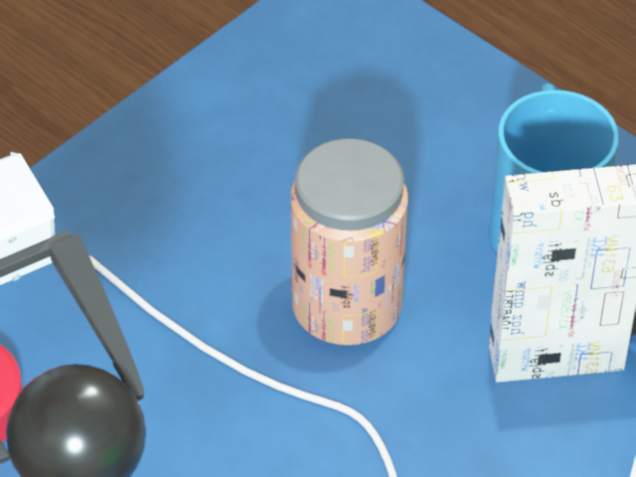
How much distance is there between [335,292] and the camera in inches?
59.51

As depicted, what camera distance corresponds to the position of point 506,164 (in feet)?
5.056

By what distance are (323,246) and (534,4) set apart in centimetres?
128.2

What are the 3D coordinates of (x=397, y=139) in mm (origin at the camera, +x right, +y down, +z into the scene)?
(60, -76, 1689)

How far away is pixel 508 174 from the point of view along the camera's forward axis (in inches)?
60.81

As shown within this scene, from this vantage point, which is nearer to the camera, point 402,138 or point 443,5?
point 402,138

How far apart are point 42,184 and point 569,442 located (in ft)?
1.465

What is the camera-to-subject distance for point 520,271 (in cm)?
144.8

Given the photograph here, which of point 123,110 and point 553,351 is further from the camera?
point 123,110

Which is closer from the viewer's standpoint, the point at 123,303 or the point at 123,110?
the point at 123,303

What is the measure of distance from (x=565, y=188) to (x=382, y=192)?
0.420ft

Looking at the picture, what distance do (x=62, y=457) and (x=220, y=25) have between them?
1692mm

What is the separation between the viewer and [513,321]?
148.9 centimetres

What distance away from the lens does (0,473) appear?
149.2 cm

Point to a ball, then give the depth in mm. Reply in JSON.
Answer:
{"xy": [76, 425], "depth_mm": 1022}

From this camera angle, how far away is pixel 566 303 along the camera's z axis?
1481mm

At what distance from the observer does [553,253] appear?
56.61 inches

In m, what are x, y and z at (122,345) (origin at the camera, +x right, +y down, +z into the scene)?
(-0.096, 0.052, 1.079)
